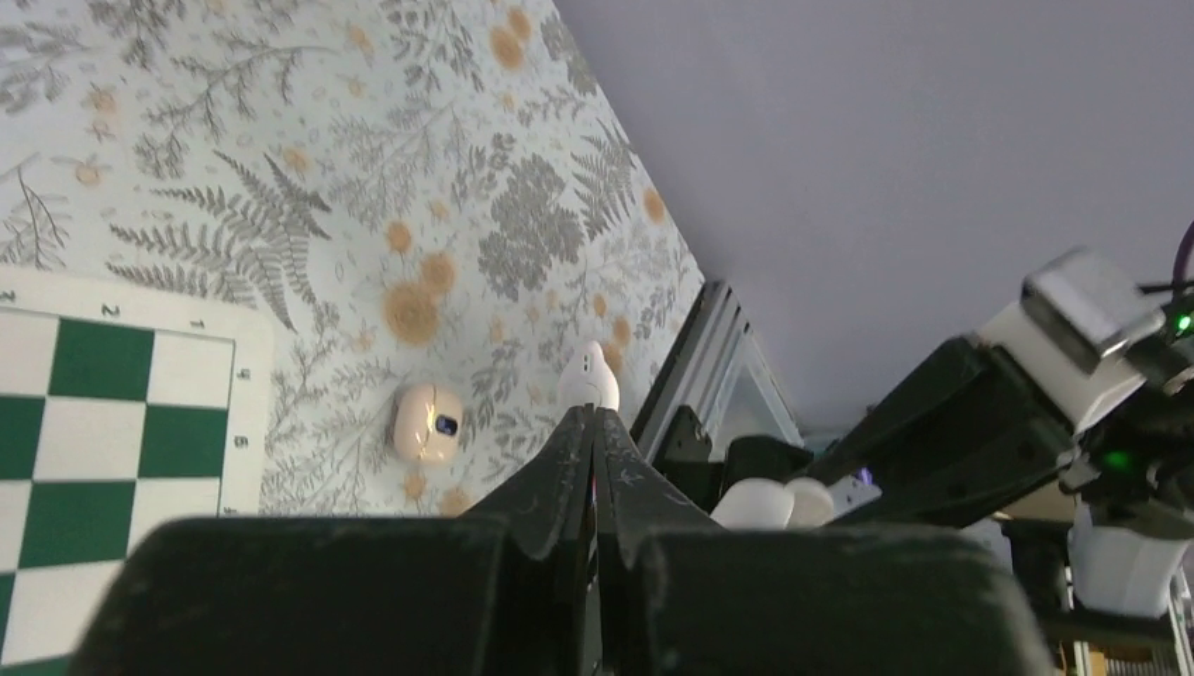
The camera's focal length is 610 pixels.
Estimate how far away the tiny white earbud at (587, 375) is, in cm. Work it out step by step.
Real size ≈ 1.4 cm
Edge pixels: (559, 377), (614, 375)
Size in the image = √((614 - 559)² + (377 - 375)²) = 55 px
Distance from the camera = focal length · real size / size in the image = 610 · 1.4 / 55 = 15.5 cm
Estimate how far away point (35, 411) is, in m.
0.27
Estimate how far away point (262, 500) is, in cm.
33.3
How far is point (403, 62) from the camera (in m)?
0.46
